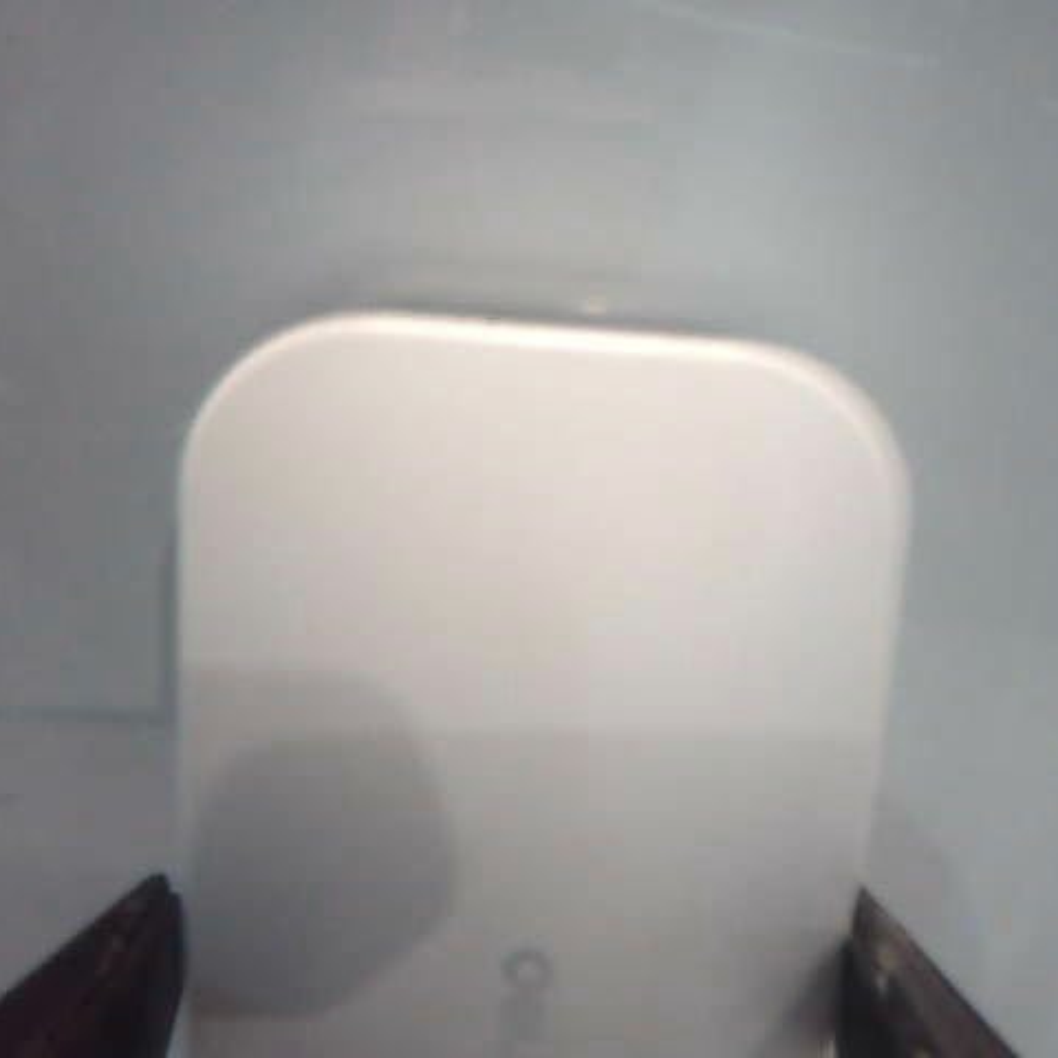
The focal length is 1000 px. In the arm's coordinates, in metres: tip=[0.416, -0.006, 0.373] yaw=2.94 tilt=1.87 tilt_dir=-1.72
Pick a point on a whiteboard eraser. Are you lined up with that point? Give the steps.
Whiteboard eraser: at (547, 686)
Where the gripper would land if it went straight down: (507, 915)
Offset right in the image: about -0.001 m
Offset up in the image: about 0.000 m
Image right, in the arm's axes = (cos(yaw), sin(yaw)) = (cos(2.94), sin(2.94)) = (-0.980, 0.200)
Image up, in the arm's axes = (-sin(yaw), cos(yaw)) = (-0.200, -0.980)
Move = offset right * image right + offset up * image up = -0.001 * (-0.980, 0.200) + 0.000 * (-0.200, -0.980) = (0.001, 0.000) m
Goal = tip + move = (0.416, -0.006) + (0.001, 0.000) = (0.417, -0.006) m
Distance to move = sqrt(0.001^2 + 0.000^2) = 0.001 m
Lined up (within 0.02 m)? 0.001 < 0.02, so yes
